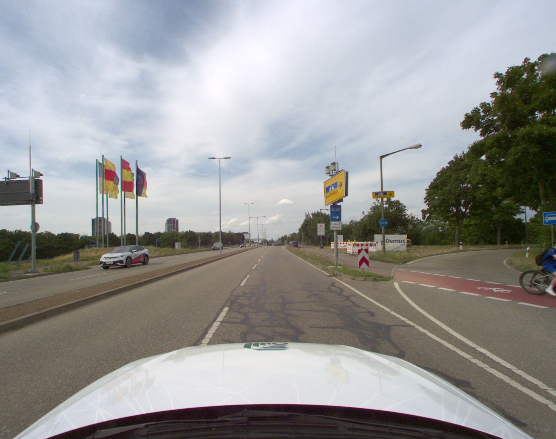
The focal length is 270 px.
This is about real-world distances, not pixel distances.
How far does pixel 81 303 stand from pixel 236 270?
27.6 ft

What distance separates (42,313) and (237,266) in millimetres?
11505

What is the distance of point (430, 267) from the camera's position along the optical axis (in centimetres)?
1622

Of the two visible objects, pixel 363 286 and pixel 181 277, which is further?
pixel 181 277

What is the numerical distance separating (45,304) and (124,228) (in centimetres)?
6205

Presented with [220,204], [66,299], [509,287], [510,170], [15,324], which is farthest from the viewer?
[220,204]

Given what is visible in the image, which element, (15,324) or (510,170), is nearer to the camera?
(15,324)

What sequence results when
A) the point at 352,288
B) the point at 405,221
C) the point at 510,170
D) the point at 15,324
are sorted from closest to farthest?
the point at 15,324, the point at 352,288, the point at 510,170, the point at 405,221

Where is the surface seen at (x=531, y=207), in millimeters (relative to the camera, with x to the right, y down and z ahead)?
(17615, -711, 20169)

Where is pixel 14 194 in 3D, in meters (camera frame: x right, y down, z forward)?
(-16.18, -1.49, 15.70)

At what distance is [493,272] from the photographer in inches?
558

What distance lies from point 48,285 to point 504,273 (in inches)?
802

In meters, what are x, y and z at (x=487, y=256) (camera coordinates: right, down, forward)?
(19.84, 3.57, 26.93)

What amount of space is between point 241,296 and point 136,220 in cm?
5711

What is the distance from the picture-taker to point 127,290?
814cm

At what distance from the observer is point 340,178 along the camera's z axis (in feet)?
46.7

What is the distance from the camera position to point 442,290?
8.47 metres

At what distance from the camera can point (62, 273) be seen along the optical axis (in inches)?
613

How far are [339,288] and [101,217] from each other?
57662 millimetres

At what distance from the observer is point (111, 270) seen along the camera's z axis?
1639 centimetres

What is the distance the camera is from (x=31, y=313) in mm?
4920

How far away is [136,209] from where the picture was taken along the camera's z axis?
56.4 meters

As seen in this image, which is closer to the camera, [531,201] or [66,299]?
[66,299]
